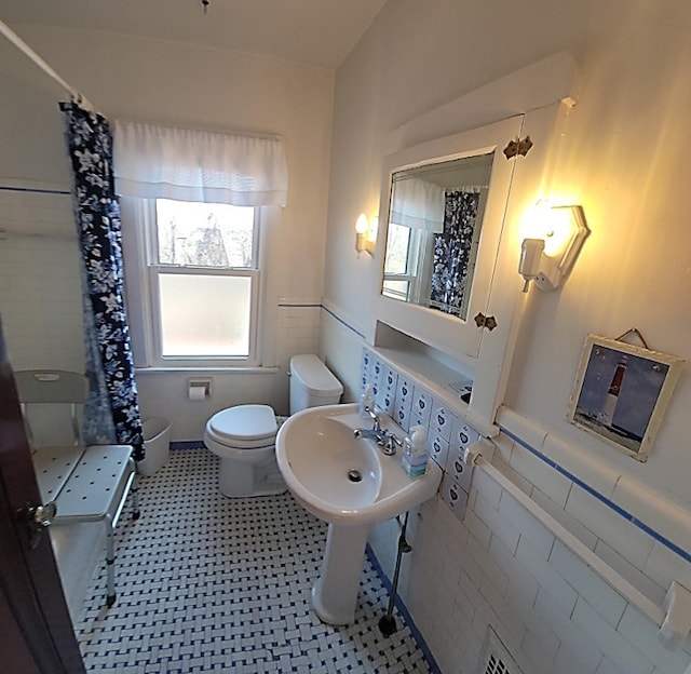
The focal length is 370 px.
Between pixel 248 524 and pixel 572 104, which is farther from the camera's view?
pixel 248 524

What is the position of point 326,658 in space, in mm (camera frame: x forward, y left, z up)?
(1376, 70, -1185)

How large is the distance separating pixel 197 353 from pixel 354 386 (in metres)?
1.16

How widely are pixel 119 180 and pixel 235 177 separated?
586mm

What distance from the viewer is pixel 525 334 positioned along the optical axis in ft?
3.04

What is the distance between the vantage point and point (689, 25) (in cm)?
62

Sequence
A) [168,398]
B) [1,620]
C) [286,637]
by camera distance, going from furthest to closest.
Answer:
1. [168,398]
2. [286,637]
3. [1,620]

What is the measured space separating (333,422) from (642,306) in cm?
114

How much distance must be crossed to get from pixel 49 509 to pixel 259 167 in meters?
1.87

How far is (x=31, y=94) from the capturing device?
1832 millimetres

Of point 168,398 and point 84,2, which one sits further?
point 168,398

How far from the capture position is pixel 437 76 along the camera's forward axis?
1.23 metres

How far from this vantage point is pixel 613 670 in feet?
2.47

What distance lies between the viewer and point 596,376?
770 millimetres

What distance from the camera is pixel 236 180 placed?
208cm

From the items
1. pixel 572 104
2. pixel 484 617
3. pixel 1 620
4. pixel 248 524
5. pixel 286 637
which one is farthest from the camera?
pixel 248 524

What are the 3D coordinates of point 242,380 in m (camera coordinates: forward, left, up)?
(2.53, 0.70, -0.30)

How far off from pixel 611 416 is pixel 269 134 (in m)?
2.14

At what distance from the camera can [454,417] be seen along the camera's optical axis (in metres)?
1.19

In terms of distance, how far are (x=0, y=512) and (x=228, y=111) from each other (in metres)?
2.09

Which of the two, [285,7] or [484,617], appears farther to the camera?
[285,7]

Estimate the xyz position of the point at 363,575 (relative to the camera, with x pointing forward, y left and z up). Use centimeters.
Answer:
(173, -8, -110)

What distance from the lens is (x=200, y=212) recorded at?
2.19 metres
